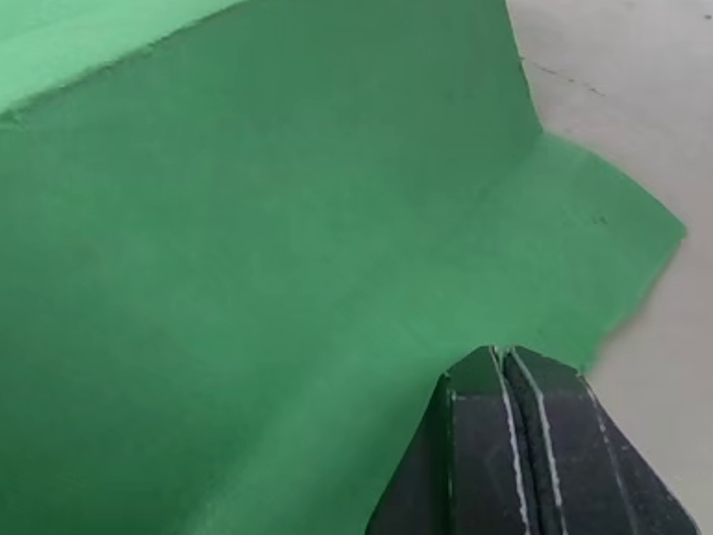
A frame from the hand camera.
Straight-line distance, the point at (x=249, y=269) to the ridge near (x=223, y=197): 0.4 in.
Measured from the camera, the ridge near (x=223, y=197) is 3.3 in away.
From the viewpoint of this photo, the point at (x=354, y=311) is 4.0 in away.
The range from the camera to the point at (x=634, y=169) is 5.5 in.
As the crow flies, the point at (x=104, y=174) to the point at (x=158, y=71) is 0.5 in.
